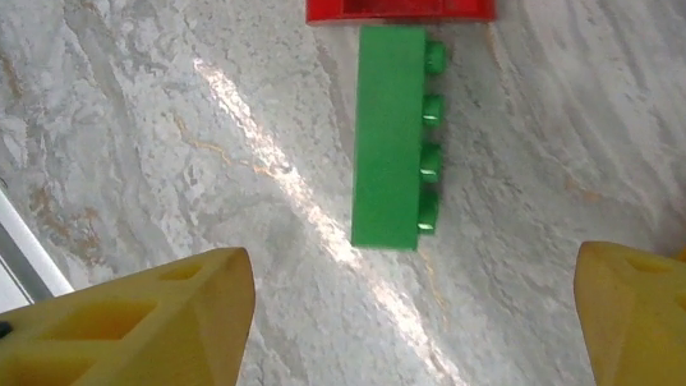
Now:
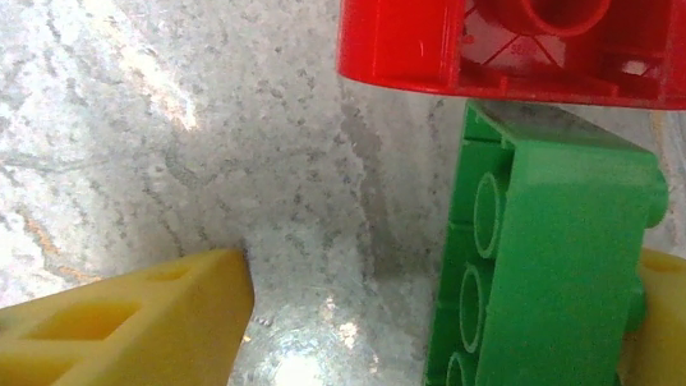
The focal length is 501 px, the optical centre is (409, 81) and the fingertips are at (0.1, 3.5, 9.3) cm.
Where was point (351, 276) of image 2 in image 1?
[327, 139]
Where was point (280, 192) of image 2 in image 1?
[289, 94]
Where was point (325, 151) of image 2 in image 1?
[309, 71]
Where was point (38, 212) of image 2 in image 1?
[179, 112]
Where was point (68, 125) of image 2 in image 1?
[193, 67]
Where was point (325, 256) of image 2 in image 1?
[313, 129]
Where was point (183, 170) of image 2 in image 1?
[243, 87]
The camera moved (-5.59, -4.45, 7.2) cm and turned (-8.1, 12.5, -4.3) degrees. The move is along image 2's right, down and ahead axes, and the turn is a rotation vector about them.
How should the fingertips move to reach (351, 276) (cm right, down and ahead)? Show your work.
Match in image 1: (327, 139)
Lens distortion: small
Without the rotation = (327, 139) rotated by (8.1, -12.5, 4.3) degrees = (208, 58)
Parallax in y = 58 - 276 = -218 px
Pixels from centre = 58 - 81 = -23 px
Depth = (focal length × move down - pixels from centre × move ahead) / parallax = (501 × (-4.45) - (-23) × 7.2) / (-218) = (-2229.45 - (-165.6)) / (-218) = -2063.85 / (-218) = 9.5 cm
Right of the camera = (x - centre x) × depth / focal length = (351 - 409) × 9.5 / 501 = -1.1 cm
Down from the camera = (y - centre y) × depth / focal length = (276 - 81) × 9.5 / 501 = 3.7 cm
Offset = (right, down, depth) - fingertips = (-1.1, 3.7, 9.5) - (0.1, 3.5, 9.3) = (-1.2, 0.2, 0.2) cm
If I closed now, would that point be between the fingertips? yes
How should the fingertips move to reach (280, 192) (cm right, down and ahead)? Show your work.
Match in image 1: (289, 94)
Lens distortion: small
Without the rotation = (289, 94) rotated by (8.1, -12.5, 4.3) degrees = (165, 7)
Parallax in y = 7 - 192 = -185 px
Pixels from centre = 7 - 81 = -74 px
Depth = (focal length × move down - pixels from centre × move ahead) / parallax = (501 × (-4.45) - (-74) × 7.2) / (-185) = (-2229.45 - (-532.8)) / (-185) = -1696.65 / (-185) = 9.2 cm
Right of the camera = (x - centre x) × depth / focal length = (280 - 409) × 9.2 / 501 = -2.4 cm
Down from the camera = (y - centre y) × depth / focal length = (192 - 81) × 9.2 / 501 = 2.0 cm
Offset = (right, down, depth) - fingertips = (-2.4, 2.0, 9.2) - (0.1, 3.5, 9.3) = (-2.5, -1.5, -0.1) cm
If I closed now, would that point be between the fingertips? maybe
